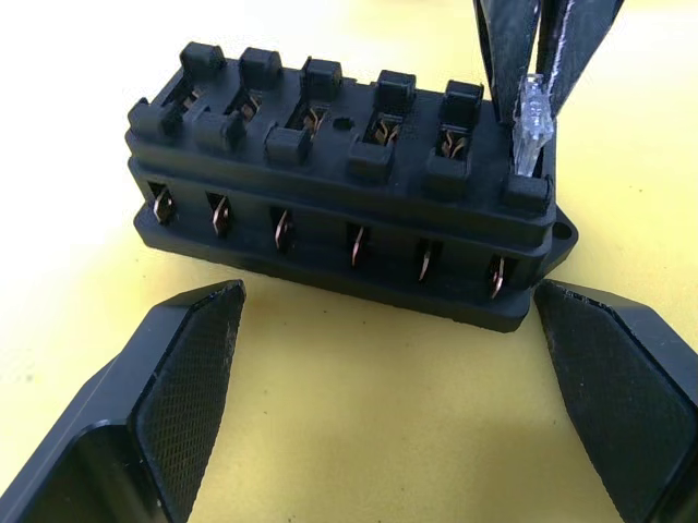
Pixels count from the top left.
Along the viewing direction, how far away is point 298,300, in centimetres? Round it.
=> roughly 11cm
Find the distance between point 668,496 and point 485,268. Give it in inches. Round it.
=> roughly 2in
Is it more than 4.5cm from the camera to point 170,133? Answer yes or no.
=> yes
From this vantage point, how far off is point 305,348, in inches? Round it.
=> roughly 4in
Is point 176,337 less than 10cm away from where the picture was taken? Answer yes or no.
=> yes
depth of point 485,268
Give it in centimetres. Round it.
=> roughly 9cm
